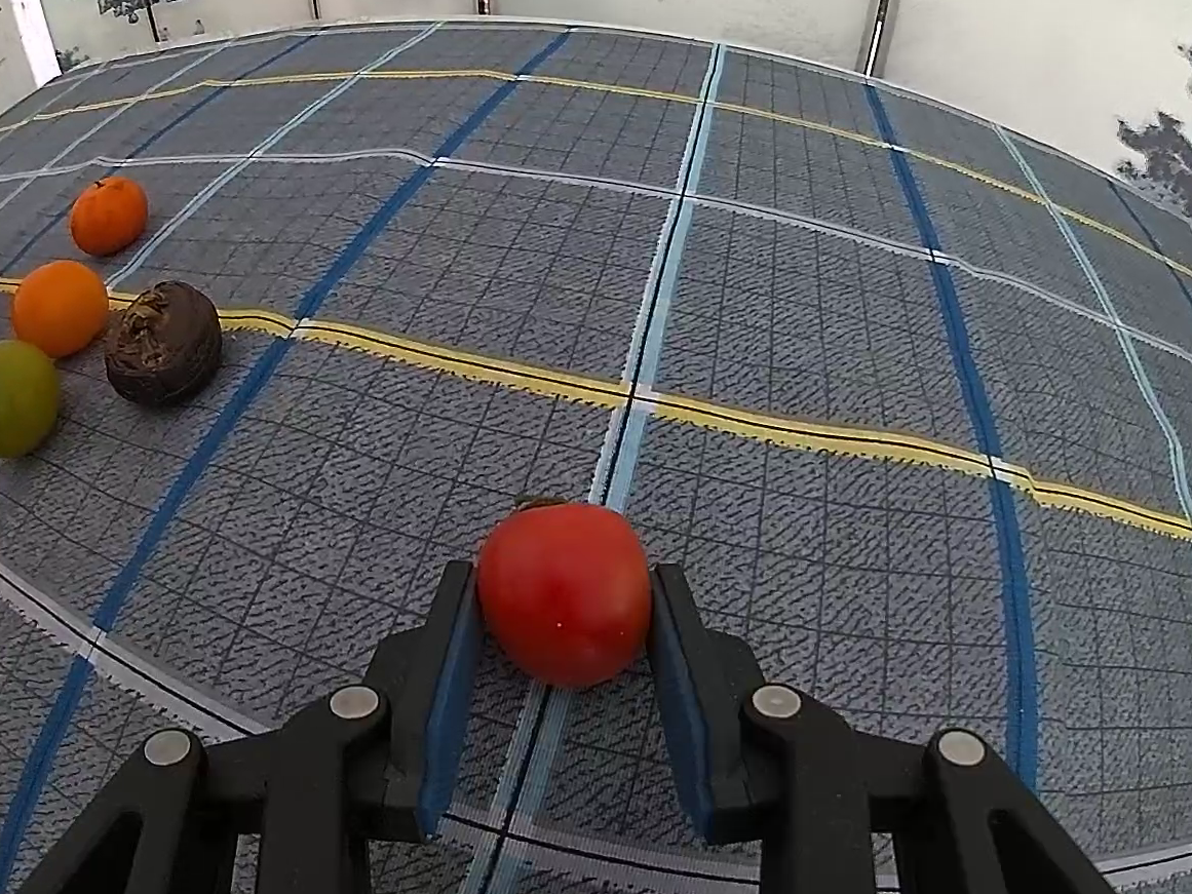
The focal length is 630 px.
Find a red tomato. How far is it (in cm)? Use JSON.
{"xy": [564, 590], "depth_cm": 10.2}
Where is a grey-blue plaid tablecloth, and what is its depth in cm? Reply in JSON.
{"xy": [772, 301], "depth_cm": 18.8}
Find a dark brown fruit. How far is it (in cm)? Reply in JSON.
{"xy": [163, 344], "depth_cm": 15.0}
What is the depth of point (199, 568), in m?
0.128
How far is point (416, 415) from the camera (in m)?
0.159
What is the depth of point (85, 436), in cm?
15.3
